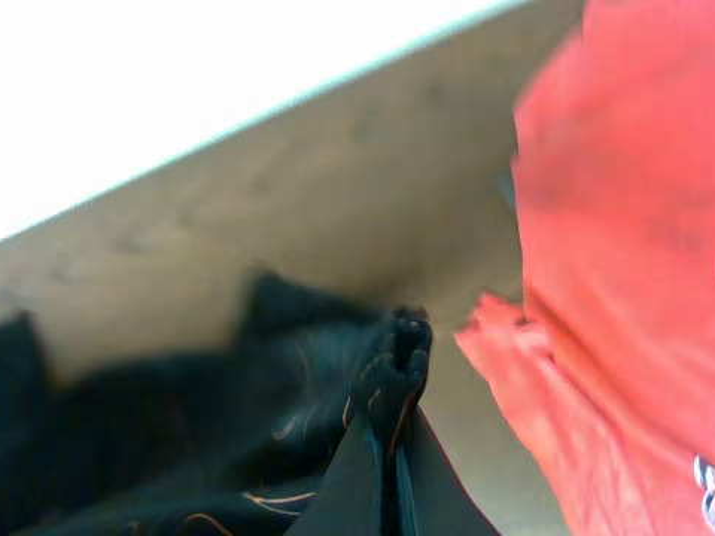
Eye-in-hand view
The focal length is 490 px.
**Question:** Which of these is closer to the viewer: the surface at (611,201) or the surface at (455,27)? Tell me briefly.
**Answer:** The surface at (611,201), it seems.

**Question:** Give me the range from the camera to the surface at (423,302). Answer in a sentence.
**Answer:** That's 46.1 centimetres.

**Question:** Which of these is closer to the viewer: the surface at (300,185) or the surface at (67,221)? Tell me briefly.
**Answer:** Closer: the surface at (300,185)

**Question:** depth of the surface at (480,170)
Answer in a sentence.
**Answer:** It's roughly 48.1 centimetres from the lens.

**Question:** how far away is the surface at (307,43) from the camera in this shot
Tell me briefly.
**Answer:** Looks like 53.0 centimetres.

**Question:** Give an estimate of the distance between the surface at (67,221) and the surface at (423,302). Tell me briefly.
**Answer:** Approximately 52.3 centimetres.

